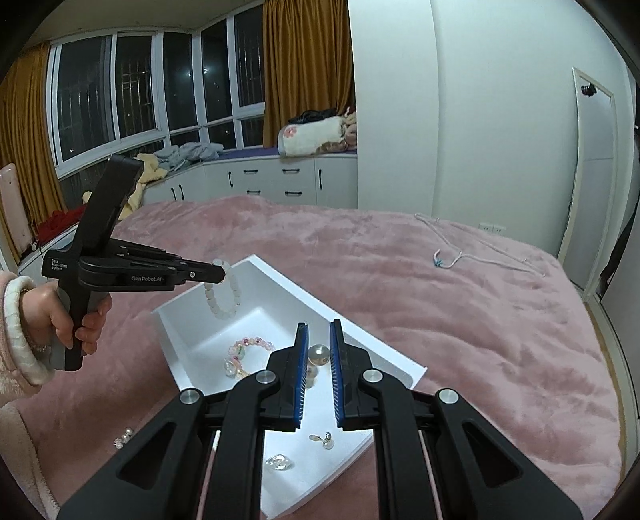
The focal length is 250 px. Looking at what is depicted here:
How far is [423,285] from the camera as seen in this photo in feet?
1.339

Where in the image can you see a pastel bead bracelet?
(248, 350)

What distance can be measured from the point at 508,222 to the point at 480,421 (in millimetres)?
1350

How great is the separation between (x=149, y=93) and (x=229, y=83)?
2.916 ft

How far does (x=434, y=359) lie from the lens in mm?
290

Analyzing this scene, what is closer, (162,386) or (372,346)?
(372,346)

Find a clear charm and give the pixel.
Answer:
[280, 462]

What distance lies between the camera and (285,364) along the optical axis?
9.1 centimetres

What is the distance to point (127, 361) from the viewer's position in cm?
28.6

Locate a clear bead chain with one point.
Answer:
[318, 355]

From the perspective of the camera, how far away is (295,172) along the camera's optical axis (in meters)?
1.602

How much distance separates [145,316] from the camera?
1.207 feet

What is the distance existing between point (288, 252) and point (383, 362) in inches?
14.33

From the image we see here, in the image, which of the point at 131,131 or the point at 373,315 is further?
the point at 131,131

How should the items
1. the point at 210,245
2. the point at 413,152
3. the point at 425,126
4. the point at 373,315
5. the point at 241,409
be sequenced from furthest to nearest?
the point at 413,152, the point at 425,126, the point at 210,245, the point at 373,315, the point at 241,409

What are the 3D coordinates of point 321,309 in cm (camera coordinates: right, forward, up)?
(0.1, 26.9, -4.7)

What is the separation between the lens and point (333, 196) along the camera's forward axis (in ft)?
5.217

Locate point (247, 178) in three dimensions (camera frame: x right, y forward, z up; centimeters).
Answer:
(-56.3, 177.5, 68.2)

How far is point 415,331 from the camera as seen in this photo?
336 mm

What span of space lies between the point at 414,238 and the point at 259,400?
0.541 metres
